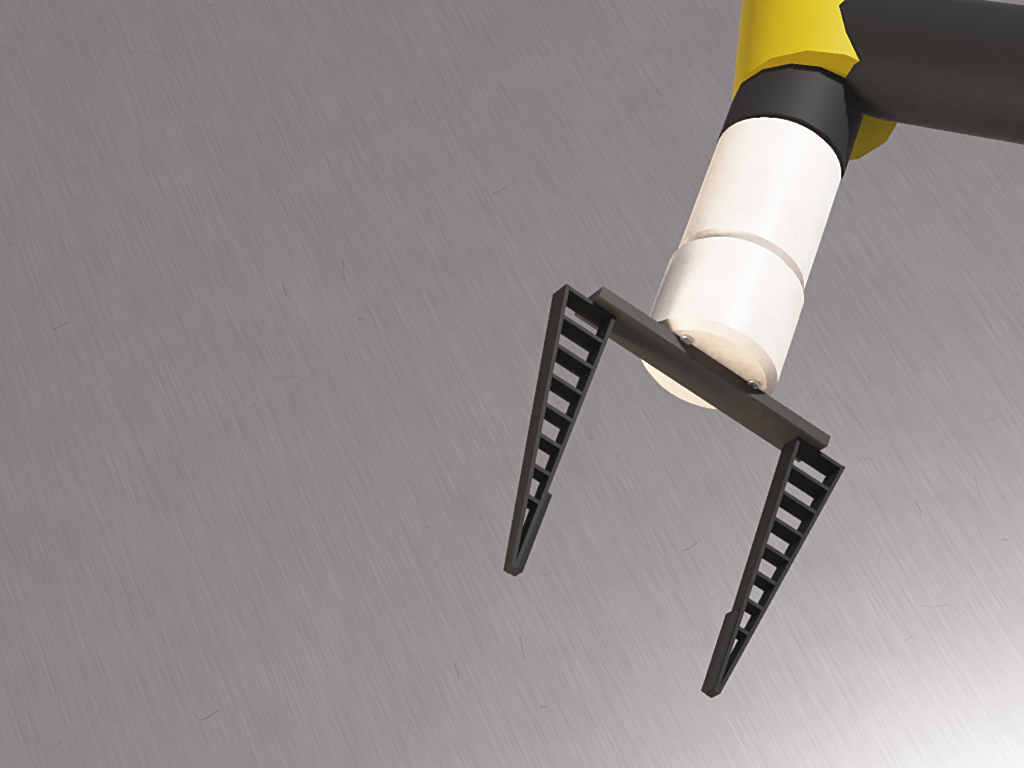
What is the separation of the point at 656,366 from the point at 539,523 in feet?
0.340

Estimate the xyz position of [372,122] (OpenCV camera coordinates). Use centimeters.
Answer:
(-12.0, -22.6, 209.1)

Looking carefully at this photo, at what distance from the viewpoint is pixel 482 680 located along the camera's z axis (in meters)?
1.772

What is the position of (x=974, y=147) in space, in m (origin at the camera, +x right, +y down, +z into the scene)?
(0.398, -0.203, 2.083)

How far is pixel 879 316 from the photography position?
1.974 metres

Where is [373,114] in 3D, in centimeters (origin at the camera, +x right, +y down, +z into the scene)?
(-12.0, -23.3, 209.7)

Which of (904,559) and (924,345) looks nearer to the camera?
(904,559)

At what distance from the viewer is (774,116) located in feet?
3.355

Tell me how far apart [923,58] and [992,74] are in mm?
36

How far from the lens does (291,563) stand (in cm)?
182.9

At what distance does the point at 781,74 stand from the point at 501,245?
3.238 feet

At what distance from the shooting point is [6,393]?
1.918 metres

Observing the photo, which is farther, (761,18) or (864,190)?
(864,190)

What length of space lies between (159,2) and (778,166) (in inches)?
49.99

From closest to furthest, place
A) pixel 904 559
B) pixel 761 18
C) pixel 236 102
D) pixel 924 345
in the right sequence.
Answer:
1. pixel 761 18
2. pixel 904 559
3. pixel 924 345
4. pixel 236 102

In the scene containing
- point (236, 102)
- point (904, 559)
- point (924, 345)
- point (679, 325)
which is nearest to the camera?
point (679, 325)

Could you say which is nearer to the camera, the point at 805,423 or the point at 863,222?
the point at 805,423

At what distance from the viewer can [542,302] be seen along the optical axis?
6.490ft

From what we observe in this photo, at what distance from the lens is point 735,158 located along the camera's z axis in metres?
1.012

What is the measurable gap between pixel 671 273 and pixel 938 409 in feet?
3.202

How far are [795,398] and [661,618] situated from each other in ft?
0.762

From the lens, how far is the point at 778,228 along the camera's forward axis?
0.988 metres

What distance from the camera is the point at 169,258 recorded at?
6.564 feet
